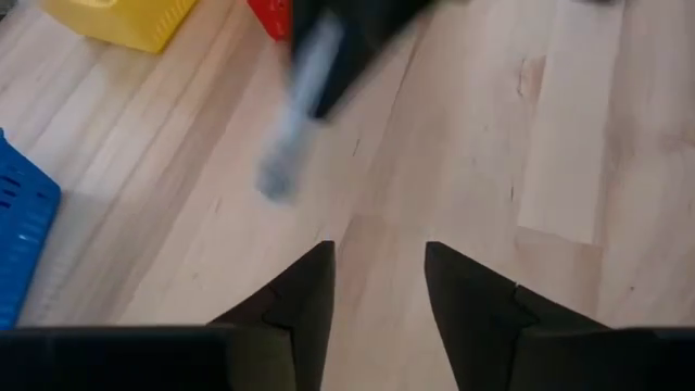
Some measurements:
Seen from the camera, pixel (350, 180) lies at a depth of 22.6 centimeters.
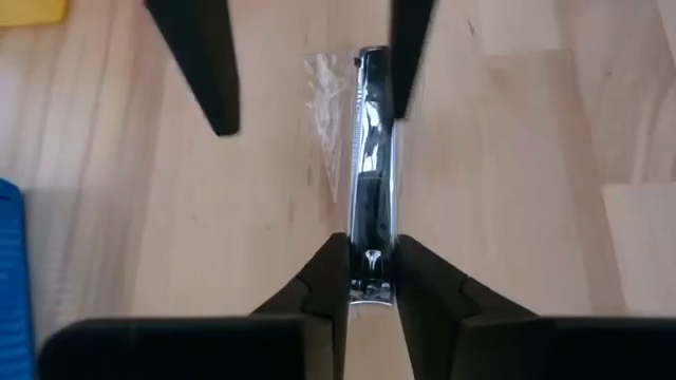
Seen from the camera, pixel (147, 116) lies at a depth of 22.2 centimeters.
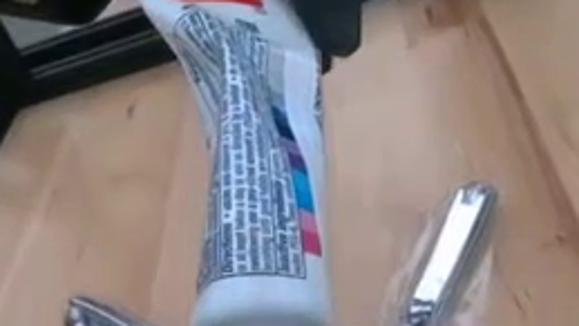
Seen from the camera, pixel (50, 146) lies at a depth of 47.8 centimeters.
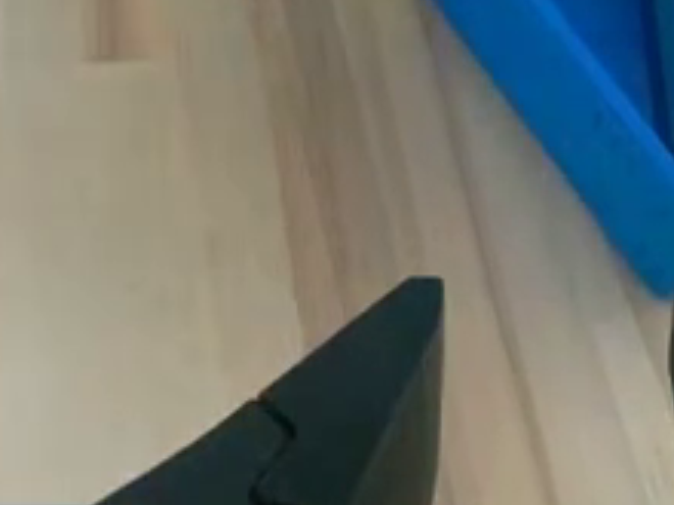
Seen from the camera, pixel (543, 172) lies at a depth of 27.2 centimeters.
